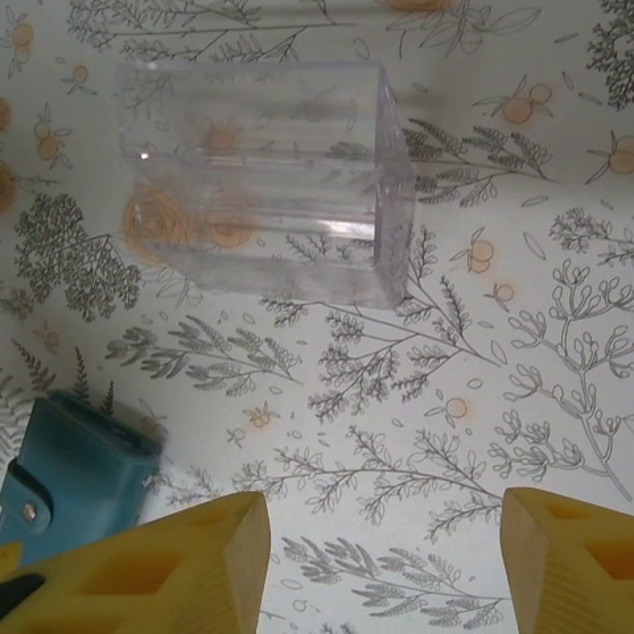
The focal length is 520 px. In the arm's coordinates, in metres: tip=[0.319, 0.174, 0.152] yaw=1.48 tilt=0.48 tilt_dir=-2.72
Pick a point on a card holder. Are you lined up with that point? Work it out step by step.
Card holder: pixel (82, 468)
Where the gripper would land: (459, 388)
Gap right in the image ~ -0.183 m
Gap up in the image ~ -0.041 m
Image right, in the arm's axes = (cos(yaw), sin(yaw)) = (cos(1.48), sin(1.48)) = (0.091, 0.996)
Image up, in the arm's axes = (-sin(yaw), cos(yaw)) = (-0.996, 0.091)
Move = gap right * image right + gap up * image up = -0.183 * (0.091, 0.996) + (-0.041) * (-0.996, 0.091) = (0.024, -0.186) m
New position = tip + move = (0.319, 0.174) + (0.024, -0.186) = (0.343, -0.012) m
Distance to move = sqrt(0.024**2 + (-0.186)**2) = 0.188 m
Lined up (within 0.02 m)? 0.188 >= 0.02, so no
